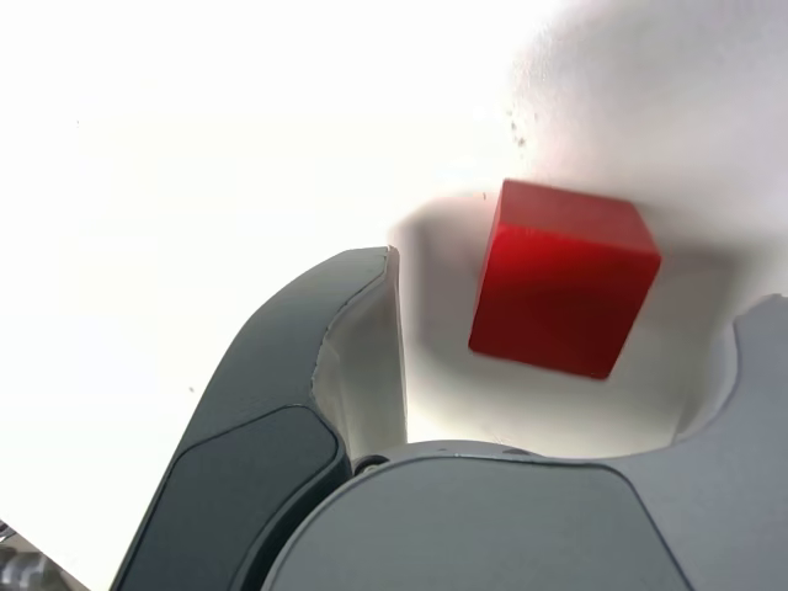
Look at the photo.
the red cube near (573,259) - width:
4.0 centimeters
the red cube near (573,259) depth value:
11.8 centimeters
